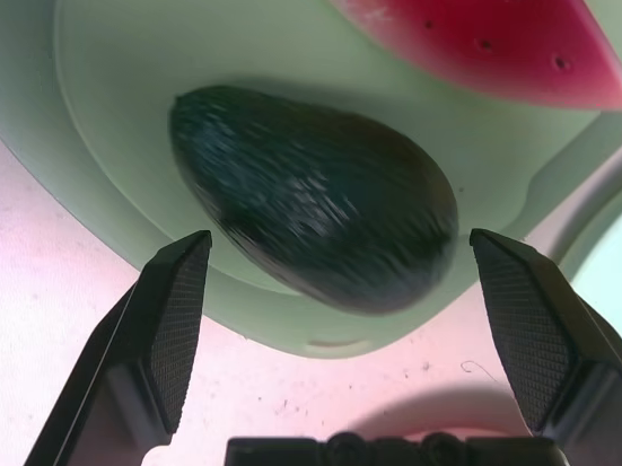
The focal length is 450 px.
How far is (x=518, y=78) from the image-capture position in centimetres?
12.1

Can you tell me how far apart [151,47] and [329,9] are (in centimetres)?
5.7

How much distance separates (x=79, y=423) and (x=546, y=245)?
188 millimetres

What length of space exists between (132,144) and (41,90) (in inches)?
1.13

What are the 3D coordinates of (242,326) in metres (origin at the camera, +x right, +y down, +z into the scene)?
(-0.027, 0.036, 0.172)

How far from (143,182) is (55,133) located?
1.14 inches

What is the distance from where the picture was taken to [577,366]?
0.254ft

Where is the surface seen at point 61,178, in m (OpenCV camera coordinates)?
(-0.077, -0.017, 0.135)

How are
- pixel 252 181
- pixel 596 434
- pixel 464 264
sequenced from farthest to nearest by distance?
1. pixel 464 264
2. pixel 252 181
3. pixel 596 434

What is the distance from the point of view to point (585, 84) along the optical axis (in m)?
0.116

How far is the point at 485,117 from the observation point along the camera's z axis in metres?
0.163

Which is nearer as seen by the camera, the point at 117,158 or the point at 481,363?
the point at 117,158

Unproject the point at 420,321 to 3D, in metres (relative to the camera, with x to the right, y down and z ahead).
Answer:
(0.047, 0.037, 0.191)

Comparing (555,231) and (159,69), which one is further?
(555,231)

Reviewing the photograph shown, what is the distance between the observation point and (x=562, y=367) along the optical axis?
80mm

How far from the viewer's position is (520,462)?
6.5 centimetres

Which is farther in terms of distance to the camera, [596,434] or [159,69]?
[159,69]

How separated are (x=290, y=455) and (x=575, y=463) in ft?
0.184

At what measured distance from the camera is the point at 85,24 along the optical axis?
0.405 feet

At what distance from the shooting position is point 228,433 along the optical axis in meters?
0.191

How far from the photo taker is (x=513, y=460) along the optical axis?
6.5cm

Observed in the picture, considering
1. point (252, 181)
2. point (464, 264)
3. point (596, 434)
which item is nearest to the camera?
point (596, 434)

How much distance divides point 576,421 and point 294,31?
126 millimetres
